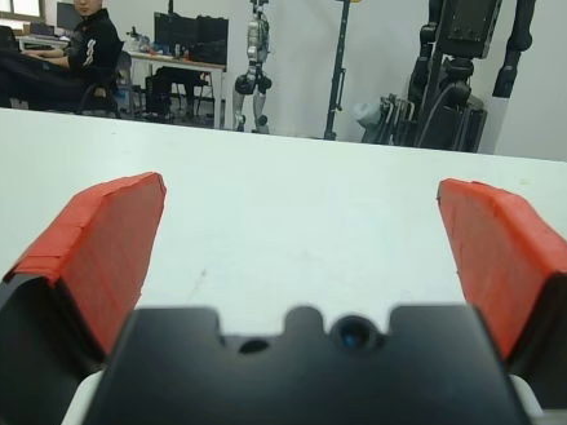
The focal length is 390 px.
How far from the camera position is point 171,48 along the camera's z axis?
8.836 ft

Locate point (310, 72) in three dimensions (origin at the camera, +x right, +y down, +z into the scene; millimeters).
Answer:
(144, -733, 2058)

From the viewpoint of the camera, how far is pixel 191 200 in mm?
351

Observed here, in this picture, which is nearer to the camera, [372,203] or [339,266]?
[339,266]

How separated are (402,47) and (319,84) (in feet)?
1.59

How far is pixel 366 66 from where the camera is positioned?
211.1 cm

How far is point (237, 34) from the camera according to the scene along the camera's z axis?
2016mm

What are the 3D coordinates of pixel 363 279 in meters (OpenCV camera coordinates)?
(0.055, 0.046, 0.261)

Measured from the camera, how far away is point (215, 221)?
1.043 ft

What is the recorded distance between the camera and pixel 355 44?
2.08 m

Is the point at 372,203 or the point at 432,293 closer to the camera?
the point at 432,293

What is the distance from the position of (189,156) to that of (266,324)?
1.068ft

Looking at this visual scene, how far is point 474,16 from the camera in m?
1.07

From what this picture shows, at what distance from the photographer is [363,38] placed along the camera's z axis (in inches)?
81.24

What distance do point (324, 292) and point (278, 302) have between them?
0.108ft

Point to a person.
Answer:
(69, 38)

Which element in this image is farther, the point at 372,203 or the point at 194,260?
the point at 372,203

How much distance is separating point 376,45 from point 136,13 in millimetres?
2082
